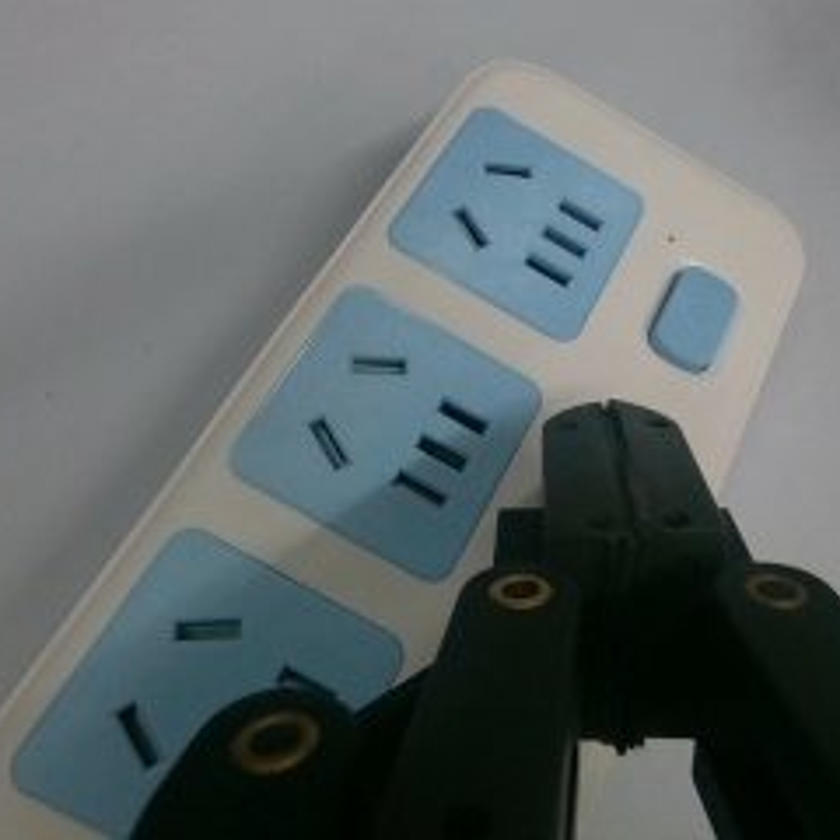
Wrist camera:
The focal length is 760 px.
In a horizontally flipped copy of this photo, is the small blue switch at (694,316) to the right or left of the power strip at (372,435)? Left.
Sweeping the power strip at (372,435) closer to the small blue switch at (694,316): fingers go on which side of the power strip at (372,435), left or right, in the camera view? Left.
